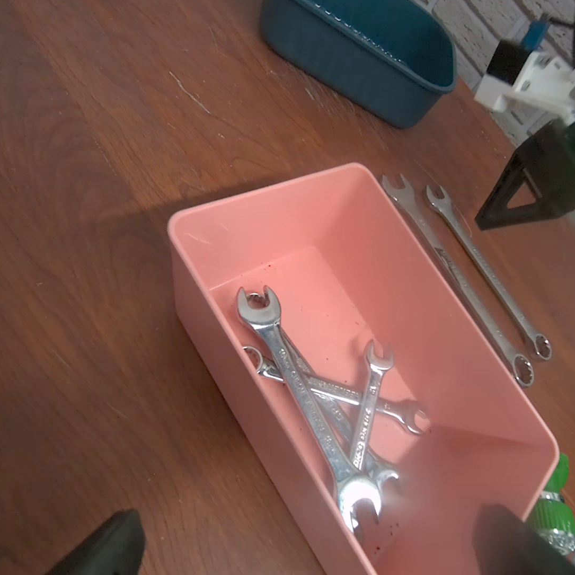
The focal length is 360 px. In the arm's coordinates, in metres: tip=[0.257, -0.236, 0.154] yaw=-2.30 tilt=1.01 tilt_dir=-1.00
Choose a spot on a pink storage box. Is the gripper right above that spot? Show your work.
Pink storage box: pixel (315, 236)
Where the gripper would land: (220, 512)
Gap right in the picture ≈ 0.054 m
Gap up in the picture ≈ 0.198 m
Picture right, in the arm's axes = (cos(yaw), sin(yaw)) = (cos(-2.30), sin(-2.30)) = (-0.666, -0.746)
Picture up, in the arm's axes = (-sin(yaw), cos(yaw)) = (0.746, -0.666)
Move = gap right * picture right + gap up * picture up = 0.054 * (-0.666, -0.746) + 0.198 * (0.746, -0.666) = (0.112, -0.172) m
Target = tip + move = (0.257, -0.236) + (0.112, -0.172) = (0.369, -0.408) m
Distance to move = sqrt(0.112^2 + (-0.172)^2) = 0.205 m
Lined up (within 0.02 m)? 0.205 >= 0.02, so no
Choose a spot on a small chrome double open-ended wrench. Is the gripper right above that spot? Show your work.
Small chrome double open-ended wrench: pixel (357, 487)
Where the gripper would land: (220, 512)
Gap right in the picture ≈ 0.089 m
Gap up in the picture ≈ 0.013 m
Picture right, in the arm's axes = (cos(yaw), sin(yaw)) = (cos(-2.30), sin(-2.30)) = (-0.666, -0.746)
Picture up, in the arm's axes = (-sin(yaw), cos(yaw)) = (0.746, -0.666)
Move = gap right * picture right + gap up * picture up = 0.089 * (-0.666, -0.746) + 0.013 * (0.746, -0.666) = (-0.050, -0.075) m
Target = tip + move = (0.257, -0.236) + (-0.050, -0.075) = (0.207, -0.311) m
Distance to move = sqrt((-0.050)^2 + (-0.075)^2) = 0.090 m
Lined up (within 0.02 m)? 0.090 >= 0.02, so no
